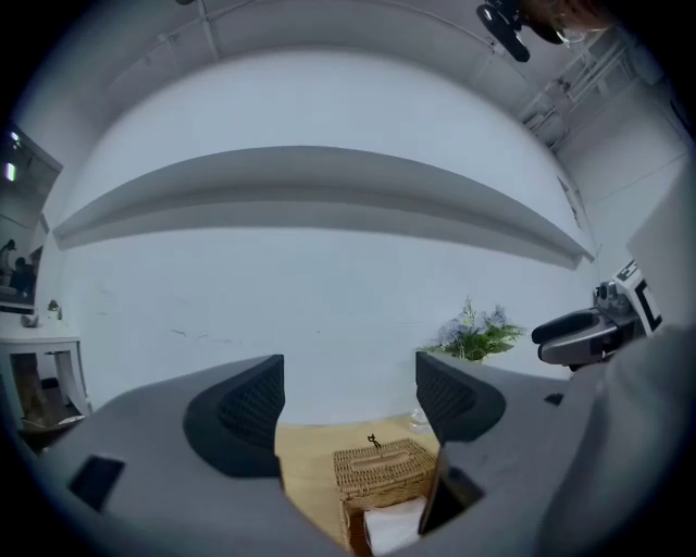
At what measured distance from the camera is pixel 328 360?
414 mm

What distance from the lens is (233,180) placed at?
41.7 centimetres

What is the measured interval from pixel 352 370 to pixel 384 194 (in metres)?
0.564

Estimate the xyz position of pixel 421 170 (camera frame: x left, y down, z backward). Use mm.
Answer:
(-202, -307, -402)

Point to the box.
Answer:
[382, 467]

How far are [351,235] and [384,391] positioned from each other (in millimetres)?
471

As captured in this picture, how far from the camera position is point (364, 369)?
42.2 cm

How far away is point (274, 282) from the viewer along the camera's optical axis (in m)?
0.429

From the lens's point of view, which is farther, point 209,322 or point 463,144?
point 463,144

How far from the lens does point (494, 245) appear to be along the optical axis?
56.9 centimetres

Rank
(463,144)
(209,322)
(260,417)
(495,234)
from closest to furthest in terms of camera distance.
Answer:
(260,417) < (209,322) < (463,144) < (495,234)

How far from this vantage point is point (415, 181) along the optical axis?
449mm

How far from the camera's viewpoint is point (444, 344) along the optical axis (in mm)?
347

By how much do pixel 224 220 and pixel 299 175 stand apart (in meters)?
0.279

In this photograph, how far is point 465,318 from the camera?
0.324 metres

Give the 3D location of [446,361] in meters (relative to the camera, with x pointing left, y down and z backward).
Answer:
(-0.045, 0.040, -0.066)

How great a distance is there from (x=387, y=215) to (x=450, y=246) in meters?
0.253

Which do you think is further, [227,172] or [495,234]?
[495,234]
